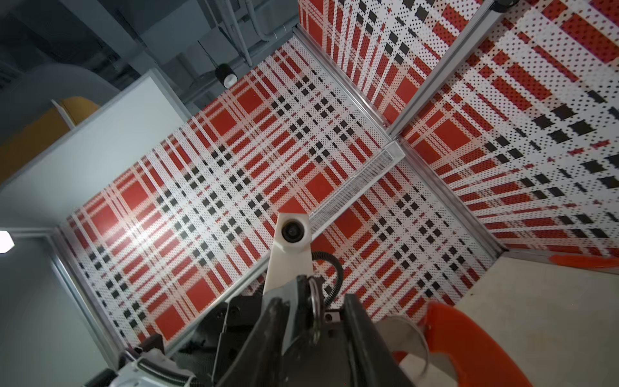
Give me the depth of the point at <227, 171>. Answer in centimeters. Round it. around 72 centimeters
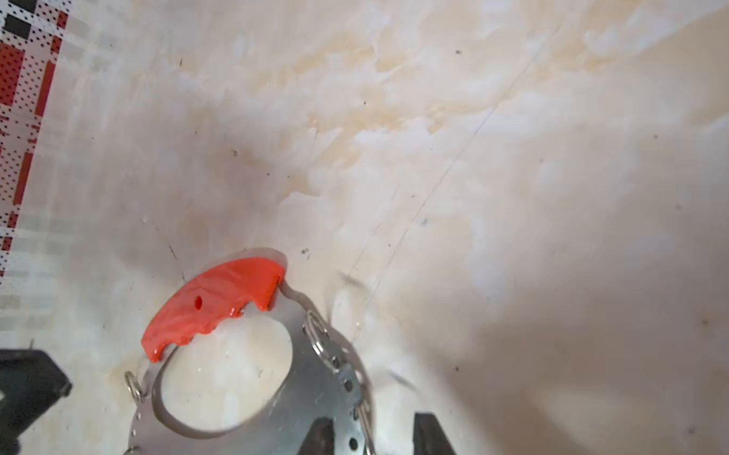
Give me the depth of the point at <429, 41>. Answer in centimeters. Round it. around 14 centimeters
